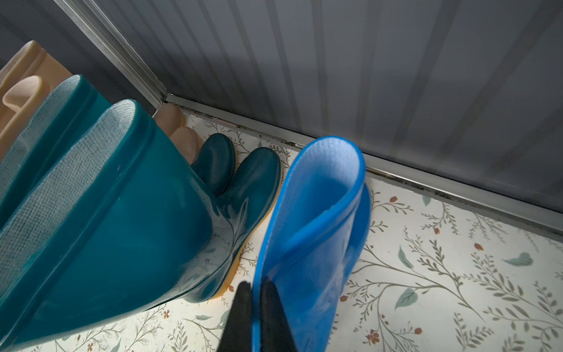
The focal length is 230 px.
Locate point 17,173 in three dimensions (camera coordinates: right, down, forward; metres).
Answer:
(-0.205, -0.001, 0.157)

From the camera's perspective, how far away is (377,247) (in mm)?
336

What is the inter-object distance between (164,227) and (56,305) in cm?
7.4

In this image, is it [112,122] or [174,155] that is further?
[174,155]

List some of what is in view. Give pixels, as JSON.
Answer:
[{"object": "bright blue rain boot", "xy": [314, 231]}]

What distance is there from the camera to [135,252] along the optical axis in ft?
0.530

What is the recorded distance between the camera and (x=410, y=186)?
0.368 metres

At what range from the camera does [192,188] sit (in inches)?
7.94

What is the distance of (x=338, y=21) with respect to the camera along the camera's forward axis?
0.774 ft

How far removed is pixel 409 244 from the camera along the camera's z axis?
1.082 ft

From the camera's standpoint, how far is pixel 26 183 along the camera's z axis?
0.527ft

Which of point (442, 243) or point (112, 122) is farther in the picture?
point (442, 243)

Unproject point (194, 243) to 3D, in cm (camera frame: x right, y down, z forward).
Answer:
(-8.3, 5.9, 21.1)

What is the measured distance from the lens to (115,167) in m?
0.139

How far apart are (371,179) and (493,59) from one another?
19.7 centimetres

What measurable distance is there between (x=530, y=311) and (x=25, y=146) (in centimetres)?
52.8

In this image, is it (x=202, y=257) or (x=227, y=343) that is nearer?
(x=227, y=343)

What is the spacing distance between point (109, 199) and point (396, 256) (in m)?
0.335
